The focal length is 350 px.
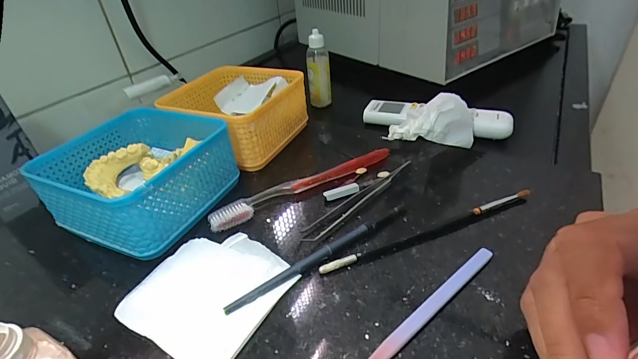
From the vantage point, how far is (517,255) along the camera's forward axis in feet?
0.822

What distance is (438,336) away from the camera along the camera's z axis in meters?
0.208

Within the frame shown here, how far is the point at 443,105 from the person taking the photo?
391 millimetres

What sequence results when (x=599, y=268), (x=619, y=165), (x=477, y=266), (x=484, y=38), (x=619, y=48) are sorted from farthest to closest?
(x=619, y=165)
(x=619, y=48)
(x=484, y=38)
(x=477, y=266)
(x=599, y=268)

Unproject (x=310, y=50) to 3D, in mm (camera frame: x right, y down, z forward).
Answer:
(-12, -180, 487)

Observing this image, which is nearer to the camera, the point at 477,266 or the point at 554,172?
the point at 477,266

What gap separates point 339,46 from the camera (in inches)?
29.97

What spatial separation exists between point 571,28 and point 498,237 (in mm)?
705

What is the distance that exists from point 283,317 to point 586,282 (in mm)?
165

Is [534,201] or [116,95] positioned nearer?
[534,201]

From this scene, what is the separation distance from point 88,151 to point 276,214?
19.2 centimetres

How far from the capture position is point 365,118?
465 millimetres

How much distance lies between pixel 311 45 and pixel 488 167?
0.281 m

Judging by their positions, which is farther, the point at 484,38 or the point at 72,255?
the point at 484,38

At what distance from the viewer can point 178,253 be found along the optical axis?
26.8cm

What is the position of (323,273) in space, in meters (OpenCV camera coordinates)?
(0.003, 0.067, 0.251)

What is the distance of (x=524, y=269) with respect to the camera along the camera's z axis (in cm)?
24.1

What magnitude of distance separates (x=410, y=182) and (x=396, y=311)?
140mm

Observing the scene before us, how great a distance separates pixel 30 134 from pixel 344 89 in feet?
1.525

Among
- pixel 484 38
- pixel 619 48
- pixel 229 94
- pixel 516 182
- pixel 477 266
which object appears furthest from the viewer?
pixel 619 48

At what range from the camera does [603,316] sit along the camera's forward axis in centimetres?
12.3

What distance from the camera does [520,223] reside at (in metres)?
0.275

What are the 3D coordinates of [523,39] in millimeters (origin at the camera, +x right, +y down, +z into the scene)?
(342, -234, 583)
